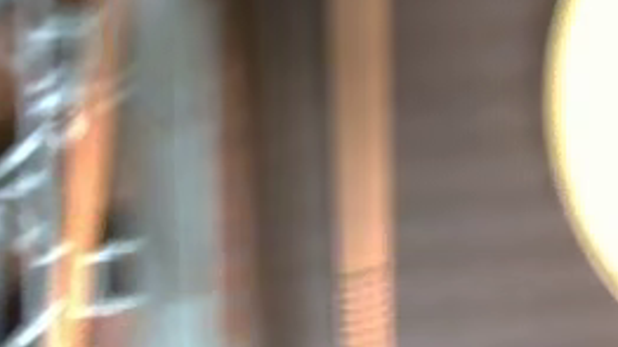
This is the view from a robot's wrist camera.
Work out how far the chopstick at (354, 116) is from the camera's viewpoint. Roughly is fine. 10 inches
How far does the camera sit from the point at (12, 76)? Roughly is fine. 9 inches
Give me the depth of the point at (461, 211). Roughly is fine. 10 inches
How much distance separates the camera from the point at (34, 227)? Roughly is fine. 8 inches
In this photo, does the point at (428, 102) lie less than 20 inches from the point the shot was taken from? yes
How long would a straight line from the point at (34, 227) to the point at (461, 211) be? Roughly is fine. 5 inches
